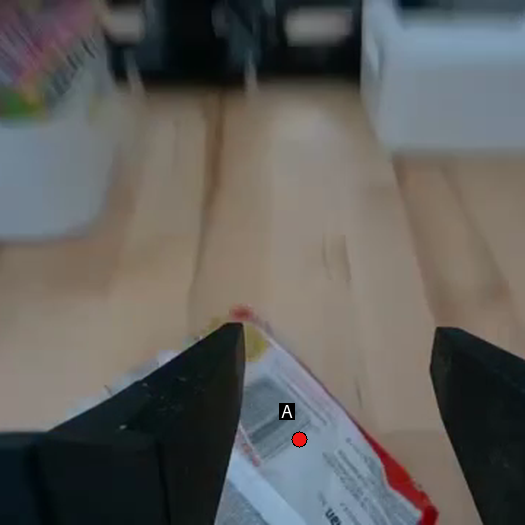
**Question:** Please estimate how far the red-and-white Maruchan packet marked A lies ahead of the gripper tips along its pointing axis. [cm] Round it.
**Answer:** 4 centimeters

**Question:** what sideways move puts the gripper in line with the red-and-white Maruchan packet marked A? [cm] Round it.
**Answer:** Left by 1 centimeter

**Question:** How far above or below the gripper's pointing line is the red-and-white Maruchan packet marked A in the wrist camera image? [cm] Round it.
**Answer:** Down by 6 centimeters

